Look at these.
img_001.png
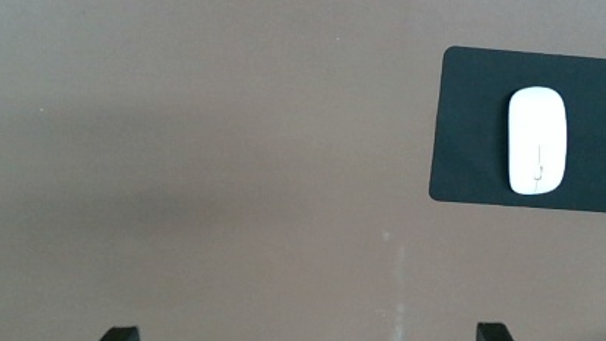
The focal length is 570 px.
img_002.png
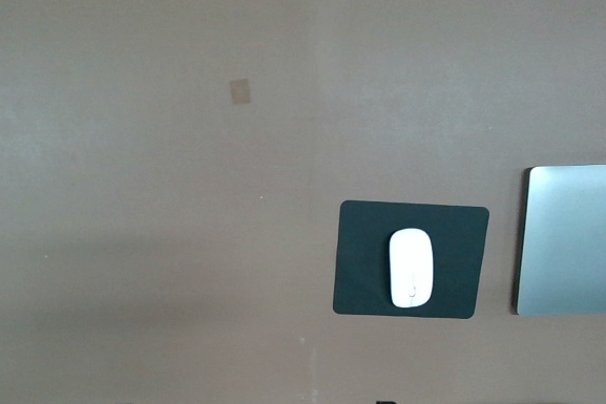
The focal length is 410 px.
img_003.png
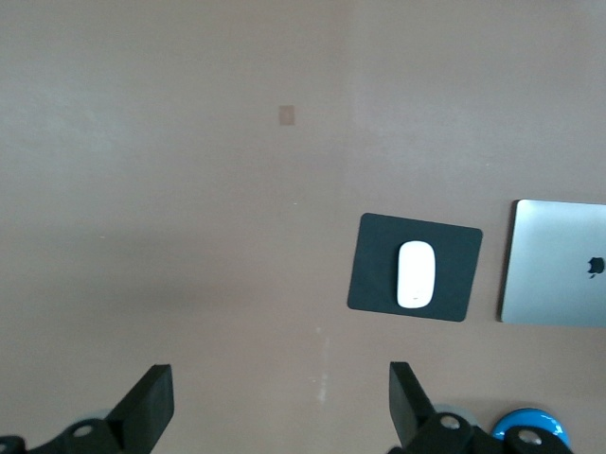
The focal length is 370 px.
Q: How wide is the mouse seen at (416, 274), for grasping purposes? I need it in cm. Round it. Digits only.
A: 6
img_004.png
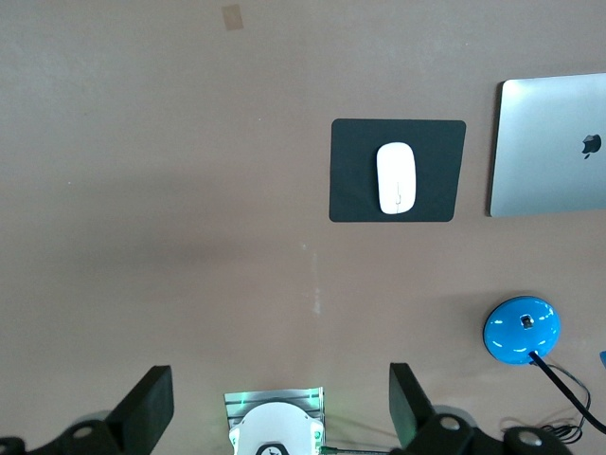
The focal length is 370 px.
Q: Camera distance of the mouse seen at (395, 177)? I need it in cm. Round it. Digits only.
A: 56
